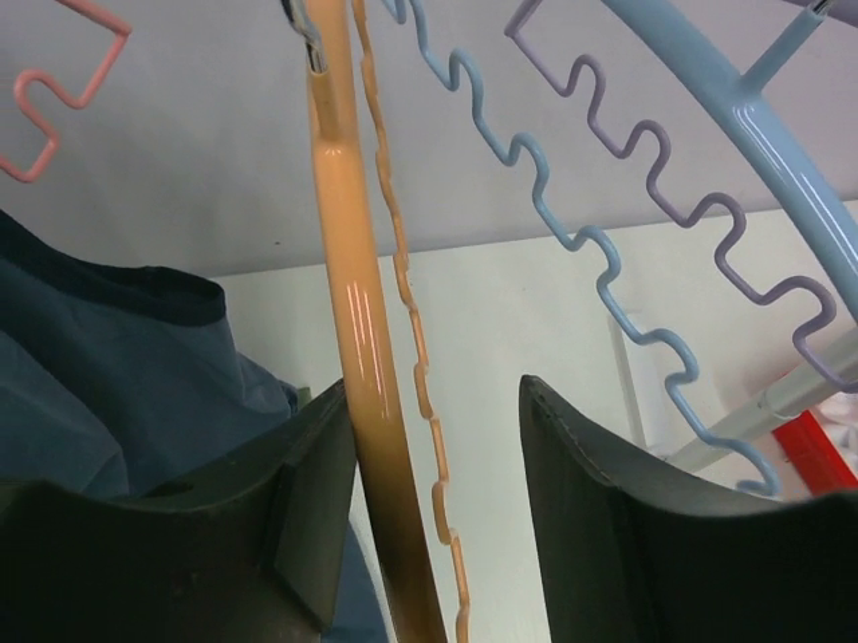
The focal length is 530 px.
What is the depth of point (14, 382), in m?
0.25
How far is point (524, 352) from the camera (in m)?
0.61
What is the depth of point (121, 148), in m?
0.48
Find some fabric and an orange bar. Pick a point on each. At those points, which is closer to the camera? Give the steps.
Fabric: at (129, 389), depth: about 33.3 cm
Orange bar: at (338, 161), depth: about 12.5 cm
Comparison: 12.5 < 33.3
Closer to the camera: orange bar
